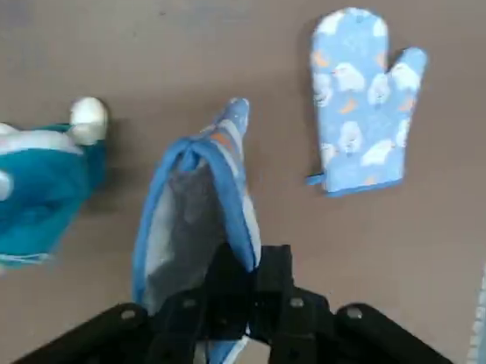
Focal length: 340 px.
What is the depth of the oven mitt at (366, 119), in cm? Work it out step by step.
Physical size ≈ 25.3 cm
Edge pixels: (365, 189), (369, 12)
Apparent size = sqrt((369 - 365)^2 + (189 - 12)^2) = 177 px
Depth = focal length * physical size / apparent size = 340 * 25.3 / 177 = 48.6 cm
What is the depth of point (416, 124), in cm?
53.0
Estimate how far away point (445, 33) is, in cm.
49.3
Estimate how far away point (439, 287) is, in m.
0.660
